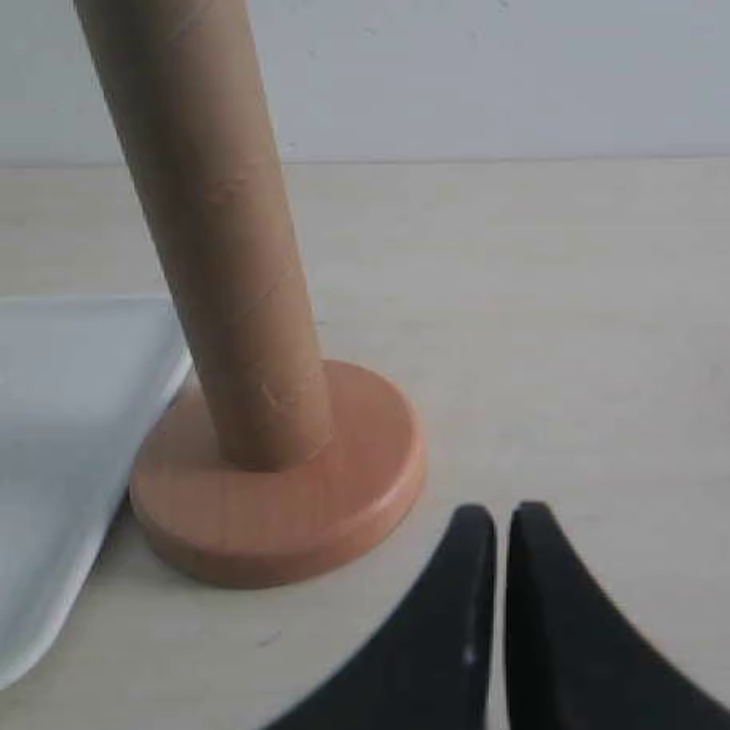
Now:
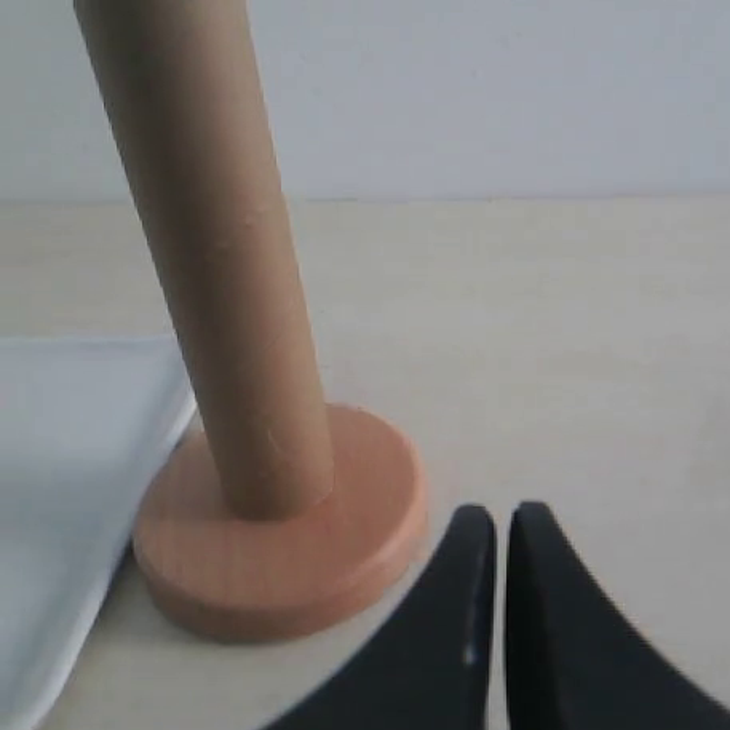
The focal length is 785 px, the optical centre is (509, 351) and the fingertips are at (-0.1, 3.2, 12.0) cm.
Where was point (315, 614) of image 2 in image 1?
[313, 559]
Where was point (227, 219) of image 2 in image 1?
[219, 172]
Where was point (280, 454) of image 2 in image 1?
[275, 407]
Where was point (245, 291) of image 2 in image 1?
[238, 245]
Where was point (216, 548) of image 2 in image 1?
[213, 498]
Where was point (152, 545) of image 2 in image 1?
[148, 495]
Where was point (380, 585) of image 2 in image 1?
[378, 531]
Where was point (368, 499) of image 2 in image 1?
[365, 450]
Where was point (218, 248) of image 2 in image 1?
[210, 202]
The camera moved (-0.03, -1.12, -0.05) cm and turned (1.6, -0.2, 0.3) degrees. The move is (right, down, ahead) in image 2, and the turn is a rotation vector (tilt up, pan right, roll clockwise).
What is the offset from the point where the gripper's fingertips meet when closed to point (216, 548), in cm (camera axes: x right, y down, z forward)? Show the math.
Same point in image 1: (213, 498)
Lens distortion: small
Without the rotation = (213, 498) rotated by (-1.6, 0.2, -0.3) degrees = (215, 522)
Shift in y = 522 - 548 = -26 px
Pixels from centre = 522 - 351 = 171 px
Depth = (focal length × move down - pixels from centre × move ahead) / shift = (785 × (-1.12) - 171 × (-0.05)) / (-26) = (-879.2 - (-8.55)) / (-26) = -870.65 / (-26) = 33.5 cm
Right of the camera = (x - centre x) × depth / focal length = (216 - 509) × 33.5 / 785 = -12.5 cm
Down from the camera = (y - centre y) × depth / focal length = (548 - 351) × 33.5 / 785 = 8.4 cm
From the fingertips = (right, down, depth) - fingertips = (-12.5, 8.4, 33.5) - (-0.1, 3.2, 12.0) = (-12.4, 5.2, 21.5) cm
Between the fingers? no
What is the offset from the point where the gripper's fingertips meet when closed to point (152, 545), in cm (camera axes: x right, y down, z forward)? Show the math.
Same point in image 1: (148, 495)
Lens distortion: small
Without the rotation = (148, 495) rotated by (-1.6, 0.2, -0.3) degrees = (150, 519)
Shift in y = 519 - 545 = -26 px
Pixels from centre = 519 - 351 = 168 px
Depth = (focal length × move down - pixels from centre × move ahead) / shift = (785 × (-1.12) - 168 × (-0.05)) / (-26) = (-879.2 - (-8.4)) / (-26) = -870.8 / (-26) = 33.5 cm
Right of the camera ≈ -15.0 cm
Down from the camera ≈ 8.2 cm
From the fingertips = (right, down, depth) - fingertips = (-15.0, 8.2, 33.5) - (-0.1, 3.2, 12.0) = (-14.9, 5.0, 21.5) cm
Between the fingers? no
